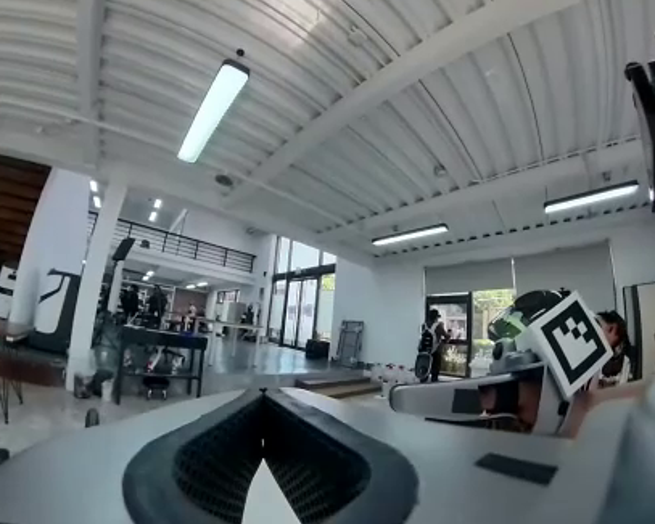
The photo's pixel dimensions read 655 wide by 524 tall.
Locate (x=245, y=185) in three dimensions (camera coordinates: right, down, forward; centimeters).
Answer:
(-100.4, -99.2, 289.7)

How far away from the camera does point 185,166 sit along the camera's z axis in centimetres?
256.9

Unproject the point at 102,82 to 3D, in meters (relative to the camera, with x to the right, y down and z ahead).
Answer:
(-1.769, -1.611, 1.218)

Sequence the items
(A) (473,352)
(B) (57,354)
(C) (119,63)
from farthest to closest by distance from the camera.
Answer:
(A) (473,352), (B) (57,354), (C) (119,63)

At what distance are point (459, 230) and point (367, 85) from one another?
332.6cm

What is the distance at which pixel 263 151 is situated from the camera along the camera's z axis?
7.947 feet

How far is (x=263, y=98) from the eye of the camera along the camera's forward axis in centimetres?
176.0

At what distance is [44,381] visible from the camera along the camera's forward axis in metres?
1.282

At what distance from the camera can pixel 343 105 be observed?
1.772 m

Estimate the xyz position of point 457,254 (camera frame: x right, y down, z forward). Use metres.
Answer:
(2.583, -0.153, 4.804)

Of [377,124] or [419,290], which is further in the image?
[419,290]

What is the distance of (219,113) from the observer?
1.501 meters

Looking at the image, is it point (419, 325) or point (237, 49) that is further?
point (419, 325)

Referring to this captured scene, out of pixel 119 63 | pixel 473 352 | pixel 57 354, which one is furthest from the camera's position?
pixel 473 352

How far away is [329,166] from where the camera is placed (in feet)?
8.828

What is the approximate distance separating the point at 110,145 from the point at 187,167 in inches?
39.60

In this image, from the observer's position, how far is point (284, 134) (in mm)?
2178

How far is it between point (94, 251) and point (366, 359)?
5.544 meters

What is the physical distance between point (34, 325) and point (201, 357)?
7.370ft

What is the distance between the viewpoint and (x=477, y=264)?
15.347 feet

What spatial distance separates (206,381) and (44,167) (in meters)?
3.897

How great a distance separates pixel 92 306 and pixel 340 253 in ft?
14.228

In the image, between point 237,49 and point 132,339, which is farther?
point 132,339
